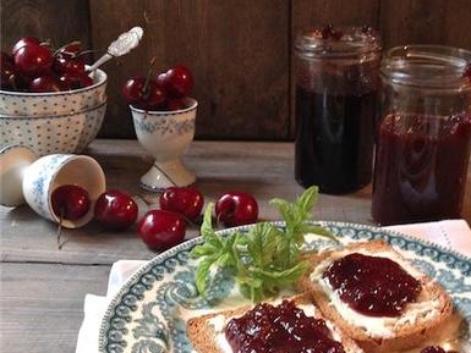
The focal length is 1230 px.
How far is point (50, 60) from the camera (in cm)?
85.9
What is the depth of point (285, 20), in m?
0.96
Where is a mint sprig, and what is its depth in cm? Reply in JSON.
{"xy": [261, 249], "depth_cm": 71.1}
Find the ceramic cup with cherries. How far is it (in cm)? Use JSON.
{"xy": [164, 123], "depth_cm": 86.2}
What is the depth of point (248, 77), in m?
0.98
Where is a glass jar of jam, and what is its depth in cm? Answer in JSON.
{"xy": [423, 132], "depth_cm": 80.3}
